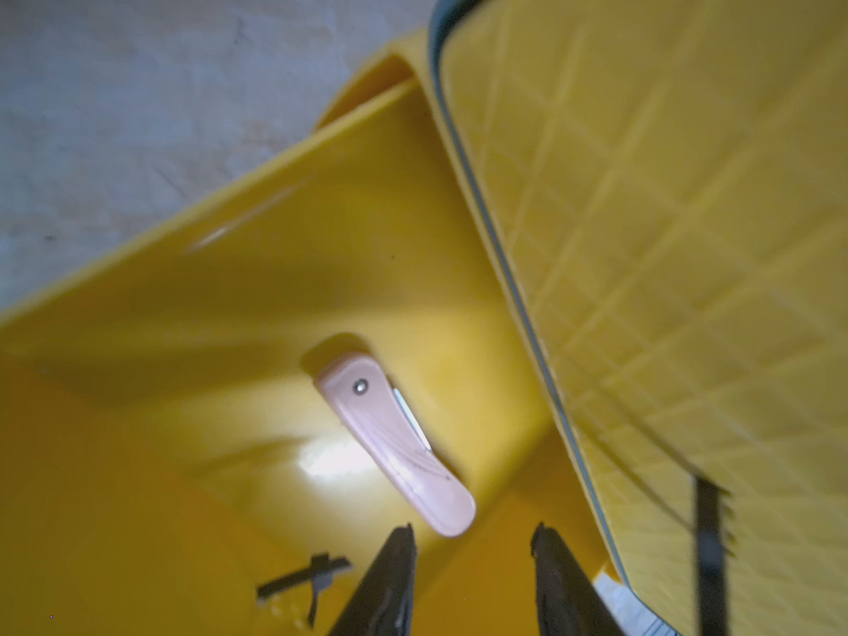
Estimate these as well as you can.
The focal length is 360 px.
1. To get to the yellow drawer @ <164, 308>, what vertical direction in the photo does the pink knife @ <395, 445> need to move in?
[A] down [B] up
B
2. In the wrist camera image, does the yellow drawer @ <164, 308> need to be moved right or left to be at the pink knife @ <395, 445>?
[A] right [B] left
A
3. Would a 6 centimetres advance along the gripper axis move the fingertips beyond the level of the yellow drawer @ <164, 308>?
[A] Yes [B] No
A
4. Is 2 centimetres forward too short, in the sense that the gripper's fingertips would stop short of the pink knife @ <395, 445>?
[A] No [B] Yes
B
